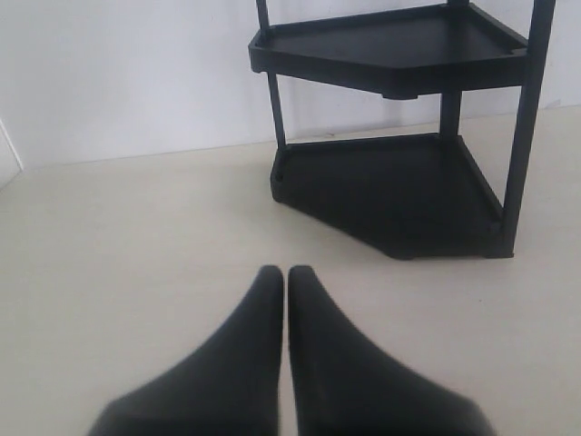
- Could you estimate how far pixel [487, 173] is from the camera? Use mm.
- Approximately 533 millimeters
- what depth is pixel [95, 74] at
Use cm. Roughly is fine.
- Approximately 65 centimeters
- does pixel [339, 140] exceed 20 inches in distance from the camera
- Yes
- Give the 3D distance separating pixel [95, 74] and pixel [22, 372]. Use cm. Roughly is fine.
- Approximately 43 centimeters
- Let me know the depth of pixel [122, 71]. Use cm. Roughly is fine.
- Approximately 64 centimeters
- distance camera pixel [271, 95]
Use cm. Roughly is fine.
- Approximately 53 centimeters
